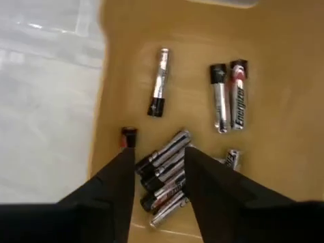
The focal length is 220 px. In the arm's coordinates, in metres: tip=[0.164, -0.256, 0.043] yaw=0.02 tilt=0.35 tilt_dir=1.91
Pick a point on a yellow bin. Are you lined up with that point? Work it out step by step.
Yellow bin: at (290, 171)
Where the gripper would land: (161, 148)
Offset right in the image ≈ 0.068 m
Offset up in the image ≈ -0.007 m
Image right, in the arm's axes = (cos(yaw), sin(yaw)) = (cos(0.02), sin(0.02)) = (1.000, 0.020)
Image up, in the arm's axes = (-sin(yaw), cos(yaw)) = (-0.020, 1.000)
Move = offset right × image right + offset up × image up = 0.068 × (1.000, 0.020) + (-0.007) × (-0.020, 1.000) = (0.068, -0.006) m
New position = tip + move = (0.164, -0.256) + (0.068, -0.006) = (0.232, -0.262) m
Length of the move = √(0.068² + (-0.006)²) = 0.068 m
Lined up (within 0.02 m)? 0.068 ≥ 0.02, so no
